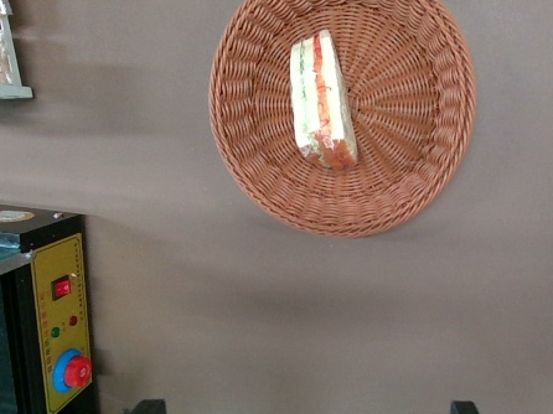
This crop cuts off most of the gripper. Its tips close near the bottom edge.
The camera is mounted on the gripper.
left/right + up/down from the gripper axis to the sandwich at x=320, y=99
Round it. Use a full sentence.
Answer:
To center the sandwich at x=320, y=99 on the tool axis, the gripper moves 1 cm to the left and 15 cm up.
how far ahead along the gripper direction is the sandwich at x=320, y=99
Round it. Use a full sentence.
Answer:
Along the gripper's pointing direction, the sandwich at x=320, y=99 lies ahead of the fingertips by 35 cm.
